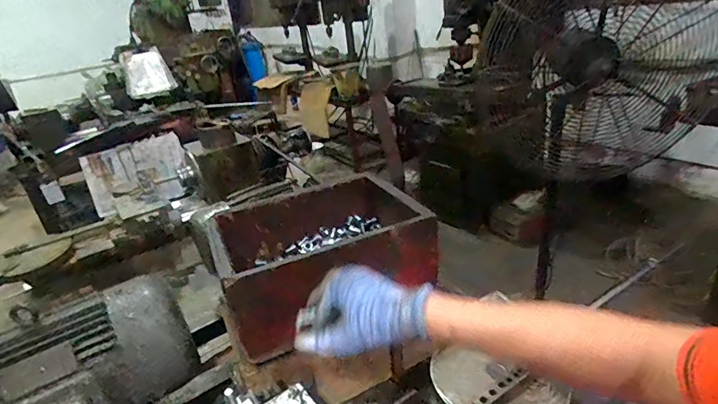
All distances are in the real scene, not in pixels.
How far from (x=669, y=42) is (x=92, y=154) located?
9.088 ft

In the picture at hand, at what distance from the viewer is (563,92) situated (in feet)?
4.333

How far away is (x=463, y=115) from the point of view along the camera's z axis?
210.6 centimetres

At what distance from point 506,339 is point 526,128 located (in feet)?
4.896

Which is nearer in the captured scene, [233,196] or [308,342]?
[308,342]

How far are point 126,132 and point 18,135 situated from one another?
52.3cm

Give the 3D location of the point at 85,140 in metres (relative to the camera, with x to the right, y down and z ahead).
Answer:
(-1.603, -0.359, 2.472)

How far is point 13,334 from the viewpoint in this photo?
582mm

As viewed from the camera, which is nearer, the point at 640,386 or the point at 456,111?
the point at 640,386

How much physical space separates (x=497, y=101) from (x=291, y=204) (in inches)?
45.94

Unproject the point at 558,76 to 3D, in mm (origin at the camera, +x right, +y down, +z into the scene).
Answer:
(584, -367, 1233)

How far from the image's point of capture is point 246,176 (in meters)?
1.337

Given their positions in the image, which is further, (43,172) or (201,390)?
(43,172)

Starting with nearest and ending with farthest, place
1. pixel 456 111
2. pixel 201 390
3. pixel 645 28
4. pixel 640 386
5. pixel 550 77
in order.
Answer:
pixel 640 386
pixel 201 390
pixel 645 28
pixel 550 77
pixel 456 111

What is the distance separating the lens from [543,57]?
1.158 meters

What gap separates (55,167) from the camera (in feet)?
7.952

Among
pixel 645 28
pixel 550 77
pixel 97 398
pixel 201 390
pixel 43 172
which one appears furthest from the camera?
pixel 43 172

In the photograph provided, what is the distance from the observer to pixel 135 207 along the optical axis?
1.207 metres

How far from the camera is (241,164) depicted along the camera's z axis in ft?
4.340

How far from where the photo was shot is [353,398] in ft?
2.529

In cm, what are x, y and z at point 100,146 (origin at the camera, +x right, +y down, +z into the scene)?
(-154.7, -33.5, 252.6)

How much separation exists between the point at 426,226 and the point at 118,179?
2.458m

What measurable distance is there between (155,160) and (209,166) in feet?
5.189
